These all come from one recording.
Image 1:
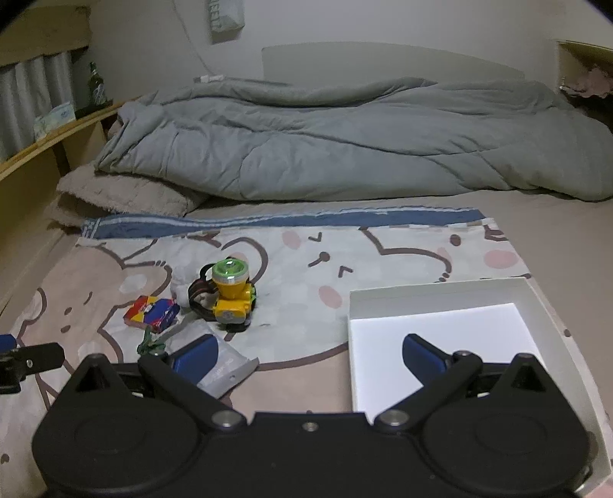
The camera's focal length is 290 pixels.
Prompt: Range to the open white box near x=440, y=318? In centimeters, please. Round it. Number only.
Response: 36

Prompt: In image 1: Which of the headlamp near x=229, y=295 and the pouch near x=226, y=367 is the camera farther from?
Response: headlamp

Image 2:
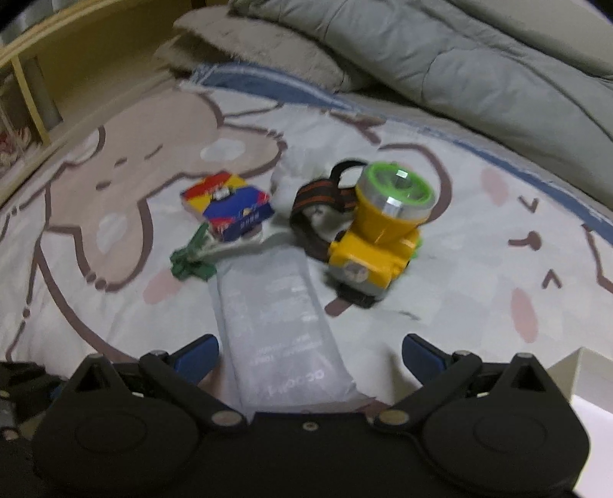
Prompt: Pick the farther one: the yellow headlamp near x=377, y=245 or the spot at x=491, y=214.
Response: spot at x=491, y=214

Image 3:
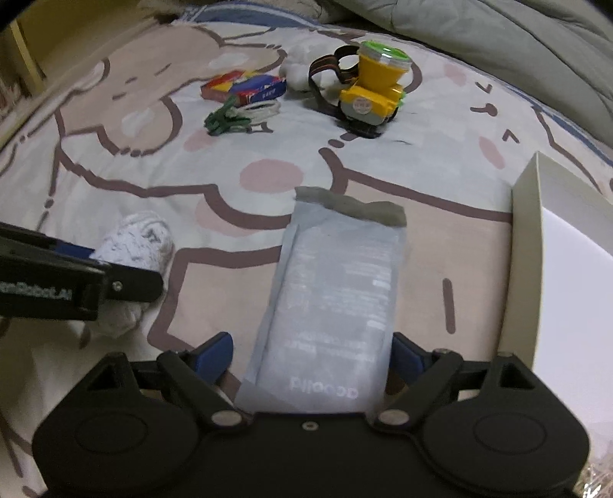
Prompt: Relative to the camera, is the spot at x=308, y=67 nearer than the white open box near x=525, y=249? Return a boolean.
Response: false

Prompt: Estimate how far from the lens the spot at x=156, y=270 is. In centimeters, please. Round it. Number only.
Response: 15

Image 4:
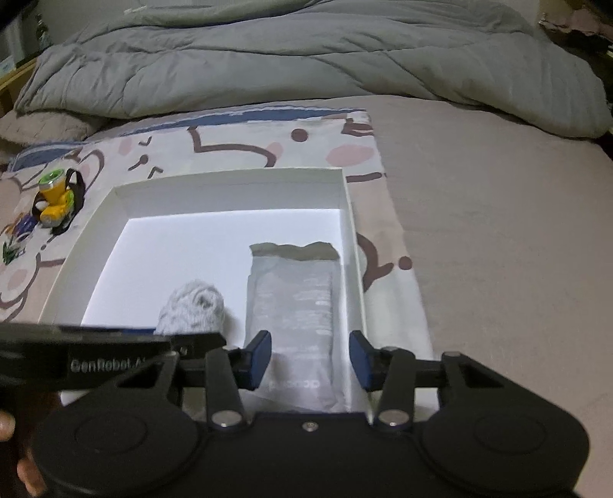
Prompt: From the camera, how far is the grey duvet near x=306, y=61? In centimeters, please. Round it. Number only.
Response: 49

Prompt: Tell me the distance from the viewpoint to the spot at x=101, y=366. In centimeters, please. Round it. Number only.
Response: 8

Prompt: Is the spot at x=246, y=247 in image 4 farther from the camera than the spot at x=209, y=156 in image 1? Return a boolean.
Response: false

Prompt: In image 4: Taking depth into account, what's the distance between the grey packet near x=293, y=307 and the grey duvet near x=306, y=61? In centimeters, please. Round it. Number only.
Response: 54

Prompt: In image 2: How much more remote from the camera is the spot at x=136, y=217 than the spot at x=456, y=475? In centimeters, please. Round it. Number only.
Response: 23

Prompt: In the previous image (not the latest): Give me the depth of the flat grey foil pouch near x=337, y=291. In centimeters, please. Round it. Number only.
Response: 15

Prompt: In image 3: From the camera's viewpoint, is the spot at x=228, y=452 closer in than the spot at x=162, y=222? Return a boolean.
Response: true

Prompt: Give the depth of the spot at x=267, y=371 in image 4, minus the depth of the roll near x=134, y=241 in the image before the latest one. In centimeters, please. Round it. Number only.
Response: 4

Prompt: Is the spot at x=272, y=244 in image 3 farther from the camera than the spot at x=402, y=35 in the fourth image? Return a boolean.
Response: false

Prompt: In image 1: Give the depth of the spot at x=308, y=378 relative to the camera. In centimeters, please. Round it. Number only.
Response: 32

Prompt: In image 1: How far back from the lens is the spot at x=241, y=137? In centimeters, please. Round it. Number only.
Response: 68

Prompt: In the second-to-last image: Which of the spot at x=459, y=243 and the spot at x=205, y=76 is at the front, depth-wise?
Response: spot at x=459, y=243

